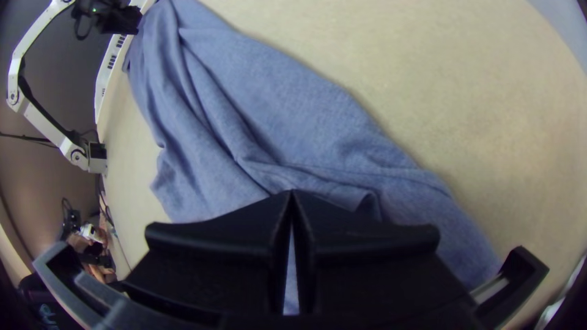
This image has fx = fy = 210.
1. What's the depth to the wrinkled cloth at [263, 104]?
13.7 centimetres.
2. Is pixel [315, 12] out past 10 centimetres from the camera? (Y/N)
Y.
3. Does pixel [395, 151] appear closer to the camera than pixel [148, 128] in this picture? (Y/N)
Y.
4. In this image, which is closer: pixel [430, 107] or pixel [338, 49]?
Pixel [430, 107].
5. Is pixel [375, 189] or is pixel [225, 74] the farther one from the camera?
Pixel [225, 74].
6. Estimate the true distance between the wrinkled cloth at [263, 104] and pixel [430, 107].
10.7 centimetres.
